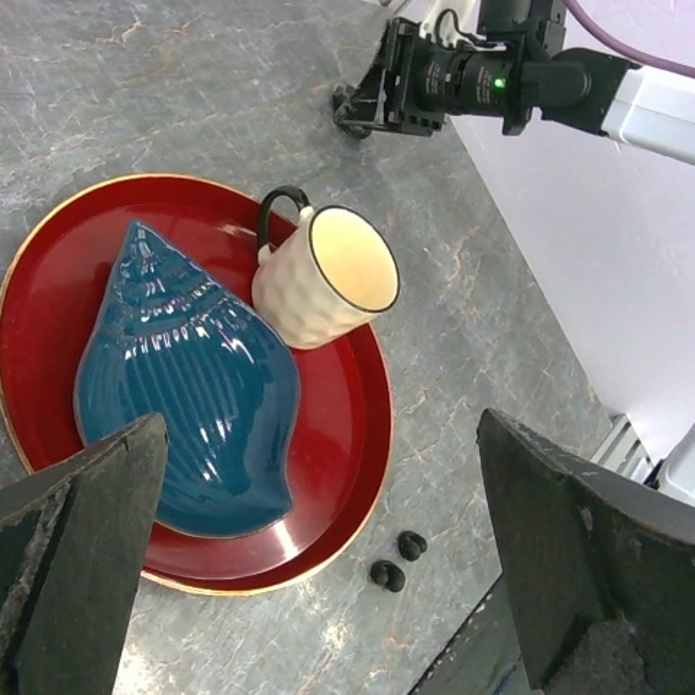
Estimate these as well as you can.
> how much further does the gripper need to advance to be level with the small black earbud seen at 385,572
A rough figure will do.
roughly 6 centimeters
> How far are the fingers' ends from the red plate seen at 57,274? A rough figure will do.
roughly 28 centimeters
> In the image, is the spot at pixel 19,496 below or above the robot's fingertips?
below
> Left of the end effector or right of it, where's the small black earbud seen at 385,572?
right
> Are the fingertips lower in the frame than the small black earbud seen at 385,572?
no
